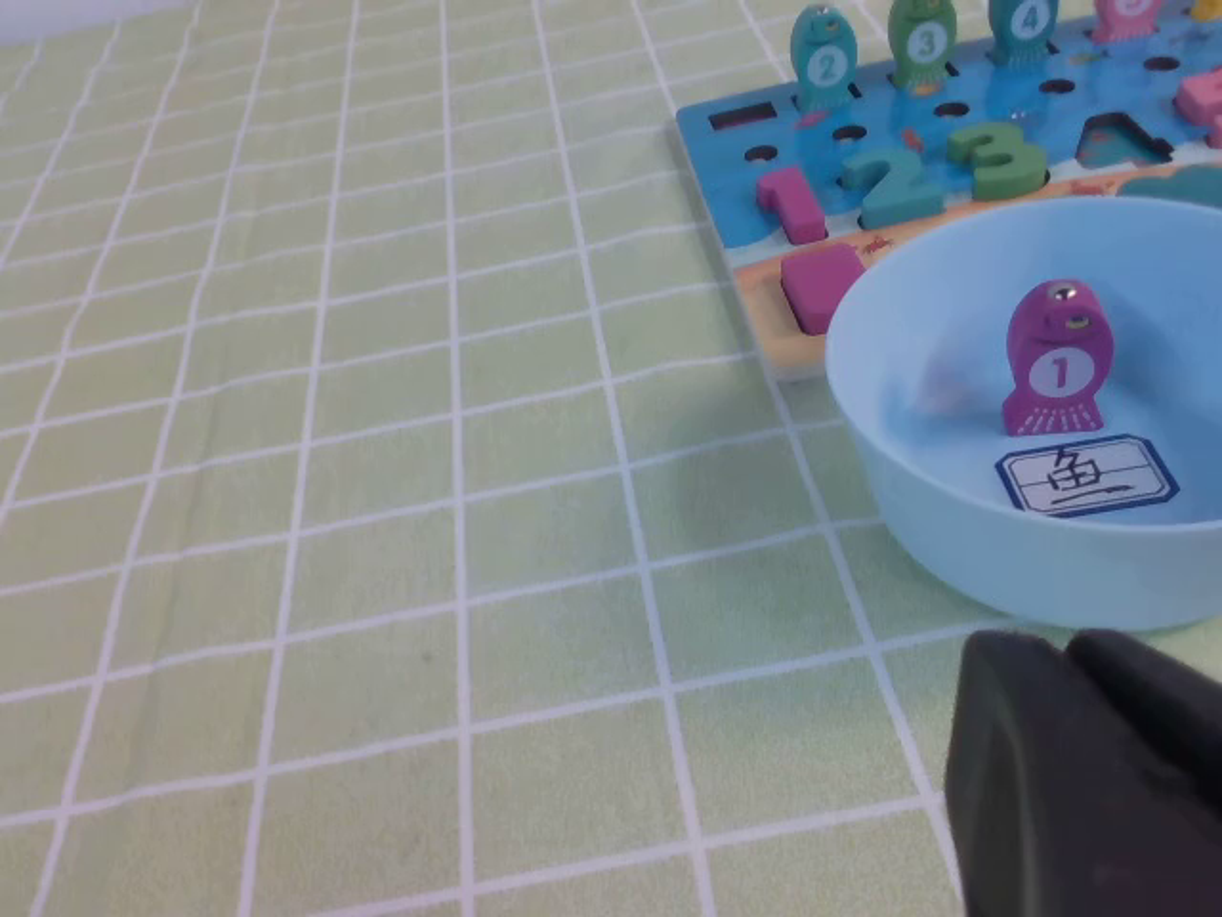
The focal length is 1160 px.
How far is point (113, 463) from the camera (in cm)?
37.0
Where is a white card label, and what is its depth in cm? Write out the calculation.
Position in the image: (1083, 478)
Edge pixels: (1006, 491), (1163, 465)
Span in pixels = √((1163 - 1006)² + (491 - 465)²) = 159 px
Physical span ≈ 3.8 cm
Distance from the camera = focal length × physical span / span in pixels = 1160 × 3.8 / 159 = 27.7 cm
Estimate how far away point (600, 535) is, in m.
0.308
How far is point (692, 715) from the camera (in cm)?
26.2
